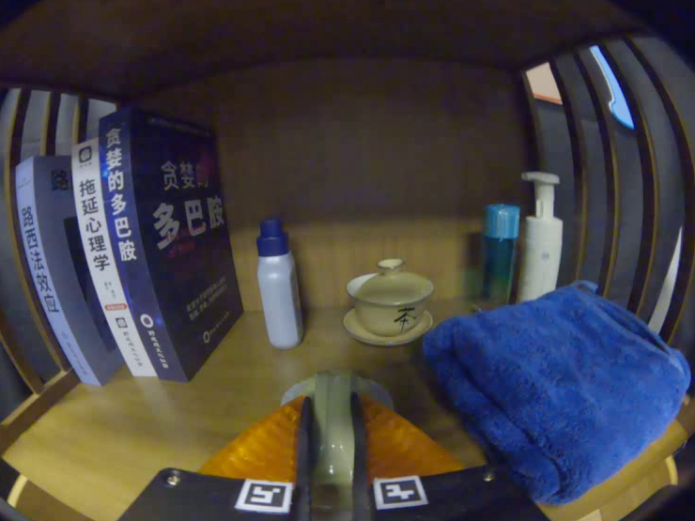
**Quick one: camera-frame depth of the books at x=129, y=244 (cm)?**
18.4

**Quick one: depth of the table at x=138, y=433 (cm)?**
14.6

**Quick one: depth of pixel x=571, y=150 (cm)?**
24.8

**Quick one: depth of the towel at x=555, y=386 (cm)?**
11.7

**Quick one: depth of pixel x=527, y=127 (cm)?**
32.0

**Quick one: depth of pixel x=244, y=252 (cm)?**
35.2

